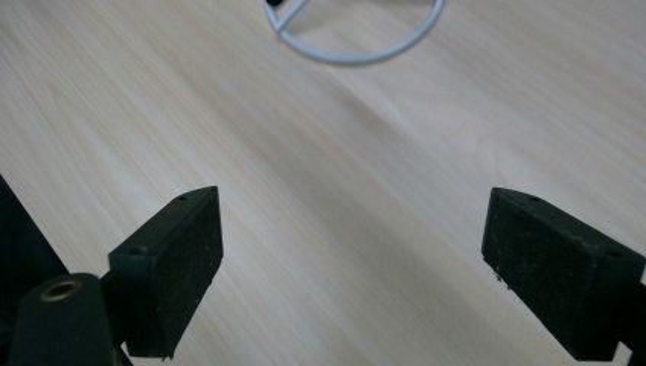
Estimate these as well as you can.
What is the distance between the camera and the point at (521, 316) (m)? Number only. 0.186
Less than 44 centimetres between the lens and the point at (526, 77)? Yes.
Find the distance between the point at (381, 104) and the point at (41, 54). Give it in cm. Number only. 27.8
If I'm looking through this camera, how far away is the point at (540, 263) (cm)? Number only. 7.7
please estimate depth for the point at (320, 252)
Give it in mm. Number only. 206
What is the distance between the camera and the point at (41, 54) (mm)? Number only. 269
